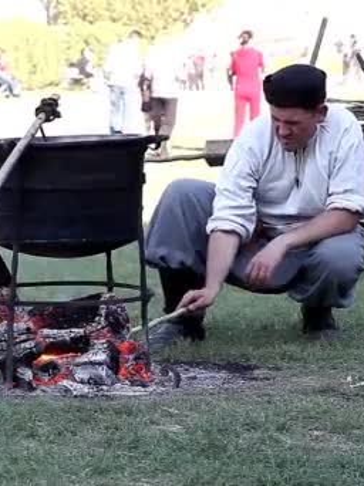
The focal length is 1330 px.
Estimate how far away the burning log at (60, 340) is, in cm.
522.3
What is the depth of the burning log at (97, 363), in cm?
495.3
